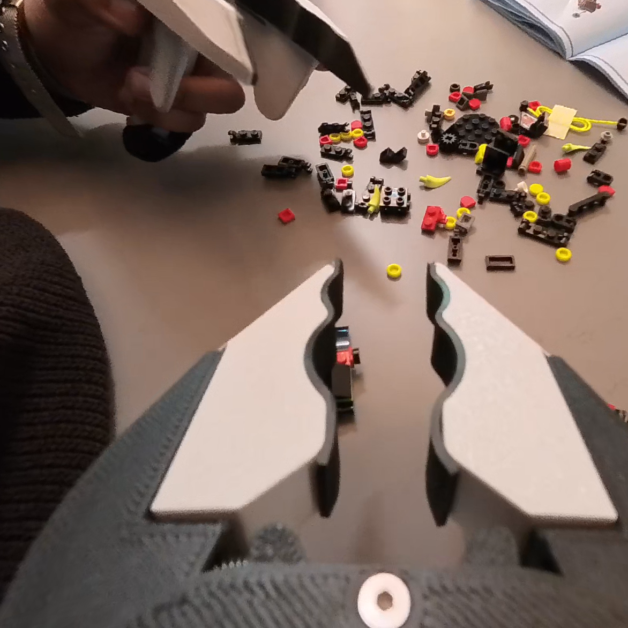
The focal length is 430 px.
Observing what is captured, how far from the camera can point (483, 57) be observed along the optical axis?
32.1cm

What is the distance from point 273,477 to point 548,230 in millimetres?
228

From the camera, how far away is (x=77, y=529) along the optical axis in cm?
6.8

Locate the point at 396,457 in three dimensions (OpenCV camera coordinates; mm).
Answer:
(39, 64, 189)

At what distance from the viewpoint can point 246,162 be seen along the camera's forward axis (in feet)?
0.990

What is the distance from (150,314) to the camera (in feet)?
0.827

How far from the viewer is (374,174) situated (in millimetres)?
277

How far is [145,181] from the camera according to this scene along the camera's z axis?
30.7cm

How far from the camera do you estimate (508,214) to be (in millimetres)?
243

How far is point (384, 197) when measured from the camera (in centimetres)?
25.3

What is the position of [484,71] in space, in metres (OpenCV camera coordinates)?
(0.134, -0.189, 0.312)

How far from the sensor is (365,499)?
0.184 metres

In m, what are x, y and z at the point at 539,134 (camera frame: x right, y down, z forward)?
(0.154, -0.122, 0.265)
